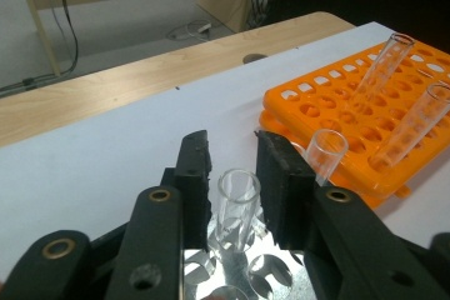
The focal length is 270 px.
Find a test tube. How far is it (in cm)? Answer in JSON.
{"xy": [438, 100], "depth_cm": 14.0}
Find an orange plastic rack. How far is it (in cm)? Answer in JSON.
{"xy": [305, 103], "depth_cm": 23.2}
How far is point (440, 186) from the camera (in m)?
0.24
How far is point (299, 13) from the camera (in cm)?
126.4
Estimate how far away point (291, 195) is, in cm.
7.6
